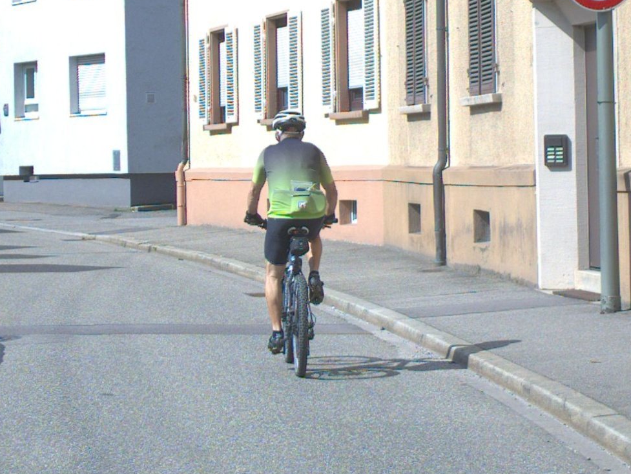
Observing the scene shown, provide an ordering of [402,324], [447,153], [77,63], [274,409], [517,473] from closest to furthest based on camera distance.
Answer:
[517,473]
[274,409]
[402,324]
[447,153]
[77,63]

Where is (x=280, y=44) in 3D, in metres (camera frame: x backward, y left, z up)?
(-33.57, 0.53, 2.89)

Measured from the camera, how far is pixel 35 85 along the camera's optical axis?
54.1 meters

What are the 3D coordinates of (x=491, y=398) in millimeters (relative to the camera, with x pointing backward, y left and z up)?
(-13700, -1083, -985)

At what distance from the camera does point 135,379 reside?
14.7m

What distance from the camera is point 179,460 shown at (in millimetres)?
10737

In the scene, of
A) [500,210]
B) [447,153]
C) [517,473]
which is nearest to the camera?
[517,473]

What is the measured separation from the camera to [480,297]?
66.4ft

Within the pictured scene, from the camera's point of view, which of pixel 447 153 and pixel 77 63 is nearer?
pixel 447 153

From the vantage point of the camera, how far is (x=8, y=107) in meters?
55.8

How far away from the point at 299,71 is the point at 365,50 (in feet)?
11.1

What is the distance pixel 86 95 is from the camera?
169ft

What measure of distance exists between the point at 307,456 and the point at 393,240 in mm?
17691

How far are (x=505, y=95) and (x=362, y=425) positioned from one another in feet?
34.5

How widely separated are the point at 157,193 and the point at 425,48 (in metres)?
23.3

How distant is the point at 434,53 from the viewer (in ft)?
85.4

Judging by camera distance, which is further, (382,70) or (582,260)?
(382,70)

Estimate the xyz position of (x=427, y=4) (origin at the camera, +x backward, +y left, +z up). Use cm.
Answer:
(-2661, -134, 277)

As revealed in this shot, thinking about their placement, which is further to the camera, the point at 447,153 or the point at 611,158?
the point at 447,153

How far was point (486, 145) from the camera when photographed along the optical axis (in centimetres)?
2354

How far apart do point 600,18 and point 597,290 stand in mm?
2420

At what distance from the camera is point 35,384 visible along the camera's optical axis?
46.5 feet

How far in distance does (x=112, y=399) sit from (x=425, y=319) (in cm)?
575
